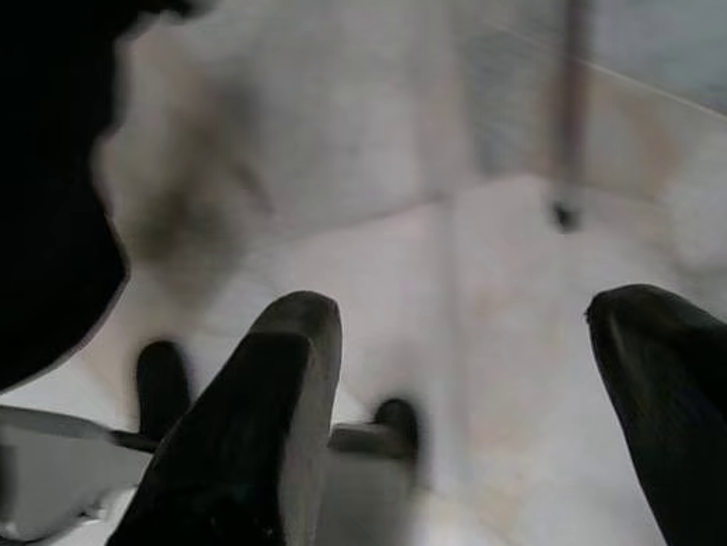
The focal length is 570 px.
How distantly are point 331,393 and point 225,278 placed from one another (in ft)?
2.024

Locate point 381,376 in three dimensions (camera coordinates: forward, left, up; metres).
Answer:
(0.663, -0.021, -0.120)

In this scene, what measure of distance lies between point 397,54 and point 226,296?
13.91 inches

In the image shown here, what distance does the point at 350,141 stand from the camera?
667mm

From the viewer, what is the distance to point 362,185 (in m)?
0.664

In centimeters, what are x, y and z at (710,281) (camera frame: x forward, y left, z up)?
(61.9, -38.9, -1.0)

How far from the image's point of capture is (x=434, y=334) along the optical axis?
2.150ft

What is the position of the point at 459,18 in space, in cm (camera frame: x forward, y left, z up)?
(64.6, -11.2, 29.7)

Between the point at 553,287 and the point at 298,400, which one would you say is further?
the point at 553,287

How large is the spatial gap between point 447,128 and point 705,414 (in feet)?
2.019

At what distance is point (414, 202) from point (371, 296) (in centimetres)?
12.0

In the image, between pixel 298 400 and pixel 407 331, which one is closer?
pixel 298 400

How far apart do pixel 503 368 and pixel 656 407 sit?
590 millimetres

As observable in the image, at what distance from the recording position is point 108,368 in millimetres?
711

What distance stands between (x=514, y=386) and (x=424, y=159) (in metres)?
0.280

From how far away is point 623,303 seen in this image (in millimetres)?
90

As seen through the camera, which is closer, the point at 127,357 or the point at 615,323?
the point at 615,323

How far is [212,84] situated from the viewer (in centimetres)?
72.3

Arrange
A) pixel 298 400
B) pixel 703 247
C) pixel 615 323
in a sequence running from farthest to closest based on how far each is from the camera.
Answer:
pixel 703 247 > pixel 615 323 > pixel 298 400

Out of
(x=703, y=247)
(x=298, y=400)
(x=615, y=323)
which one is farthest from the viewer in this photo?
(x=703, y=247)

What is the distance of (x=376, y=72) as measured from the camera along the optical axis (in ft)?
2.175

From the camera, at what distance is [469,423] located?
2.138 feet

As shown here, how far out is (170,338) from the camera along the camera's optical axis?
2.297 ft
